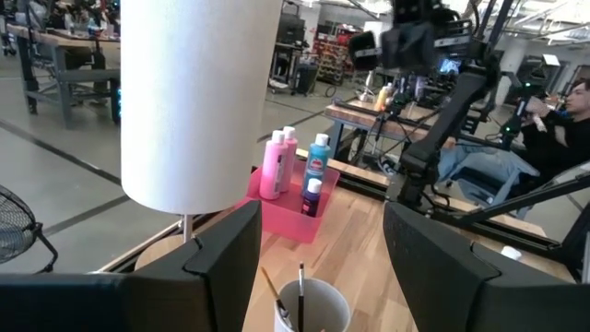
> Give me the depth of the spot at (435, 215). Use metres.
Approximately 0.77m.
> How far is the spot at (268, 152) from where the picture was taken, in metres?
Approximately 0.67m.
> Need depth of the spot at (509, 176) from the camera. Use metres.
Approximately 1.81m.
